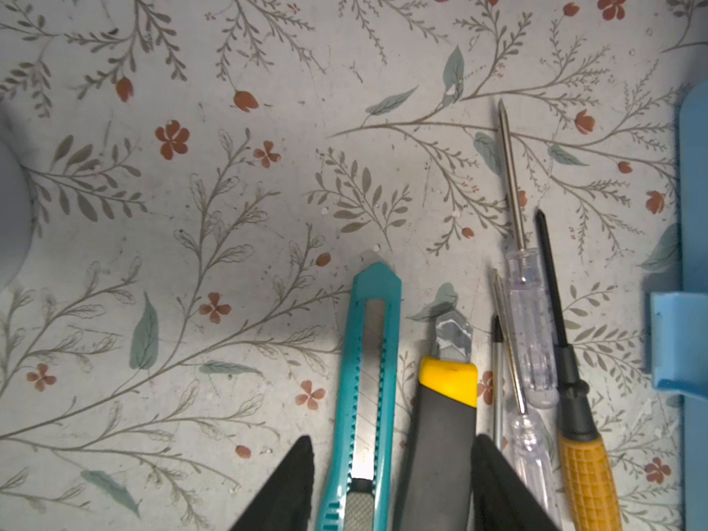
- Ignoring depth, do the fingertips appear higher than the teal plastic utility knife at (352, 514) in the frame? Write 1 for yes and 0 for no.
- 1.
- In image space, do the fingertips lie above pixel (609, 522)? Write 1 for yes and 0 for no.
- 1.
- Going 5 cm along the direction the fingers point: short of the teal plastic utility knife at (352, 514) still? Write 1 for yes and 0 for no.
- 0
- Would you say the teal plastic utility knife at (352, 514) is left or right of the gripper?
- Left, no doubt.
